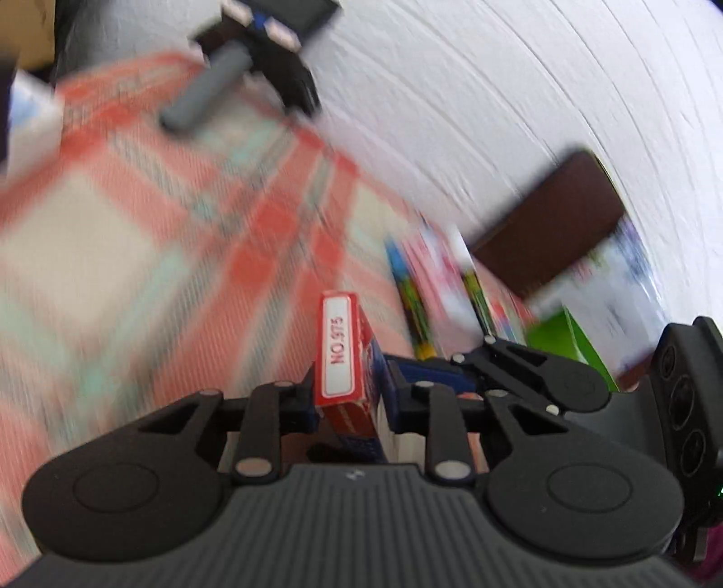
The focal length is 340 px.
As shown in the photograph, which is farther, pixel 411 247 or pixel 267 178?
pixel 411 247

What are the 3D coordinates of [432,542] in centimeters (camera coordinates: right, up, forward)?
(1.2, -3.8, 4.0)

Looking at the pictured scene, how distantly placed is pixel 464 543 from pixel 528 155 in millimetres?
471

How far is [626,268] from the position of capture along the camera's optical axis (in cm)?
46.0

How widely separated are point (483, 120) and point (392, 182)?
0.152 meters

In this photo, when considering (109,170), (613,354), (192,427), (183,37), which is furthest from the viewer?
(613,354)

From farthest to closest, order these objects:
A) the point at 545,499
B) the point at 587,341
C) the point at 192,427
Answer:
the point at 587,341 → the point at 192,427 → the point at 545,499

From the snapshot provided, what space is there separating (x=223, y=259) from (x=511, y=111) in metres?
0.384

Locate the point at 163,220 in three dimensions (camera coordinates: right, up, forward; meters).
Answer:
(-0.113, 0.042, 0.176)

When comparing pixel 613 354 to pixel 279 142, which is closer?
pixel 279 142

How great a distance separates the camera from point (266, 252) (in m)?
0.213

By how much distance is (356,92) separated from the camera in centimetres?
36.0

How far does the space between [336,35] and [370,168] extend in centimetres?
18.5

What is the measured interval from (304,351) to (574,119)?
445 millimetres

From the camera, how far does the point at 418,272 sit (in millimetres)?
270

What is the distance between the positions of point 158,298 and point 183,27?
1.276 ft

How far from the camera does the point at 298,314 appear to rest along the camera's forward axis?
202 mm

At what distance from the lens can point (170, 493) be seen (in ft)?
0.156

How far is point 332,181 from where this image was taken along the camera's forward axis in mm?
320

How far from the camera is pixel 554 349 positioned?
14.20 inches

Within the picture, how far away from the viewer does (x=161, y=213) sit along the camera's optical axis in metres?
0.177

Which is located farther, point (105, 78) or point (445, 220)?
point (445, 220)

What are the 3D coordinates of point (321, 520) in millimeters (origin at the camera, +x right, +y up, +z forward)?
(-5, -38, 46)
